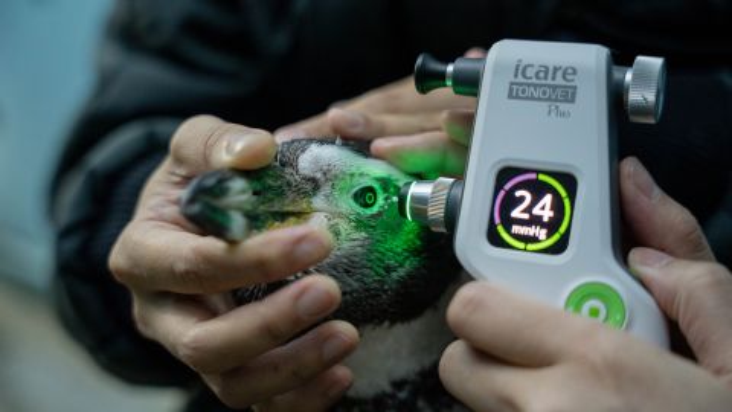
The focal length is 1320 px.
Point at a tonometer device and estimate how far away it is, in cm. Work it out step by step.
Pixel: (543, 174)
Opposite edges: (516, 40), (574, 312)
Size in the image = √((574 - 516)² + (312 - 40)²) = 278 px
Real size ≈ 10.5 cm
Distance from the camera = focal length × real size / size in the image = 1320 × 10.5 / 278 = 49.9 cm
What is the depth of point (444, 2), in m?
0.710
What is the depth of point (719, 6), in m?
0.611
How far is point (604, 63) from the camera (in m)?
0.498
